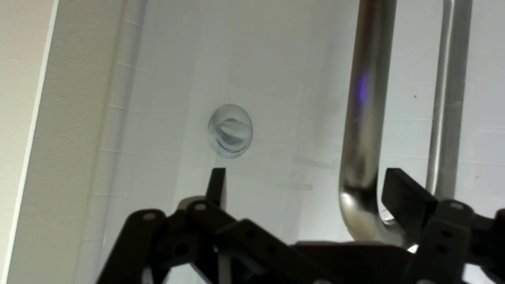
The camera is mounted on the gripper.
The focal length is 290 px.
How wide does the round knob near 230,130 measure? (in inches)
5.8 inches wide.
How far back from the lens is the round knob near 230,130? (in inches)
35.6 inches.
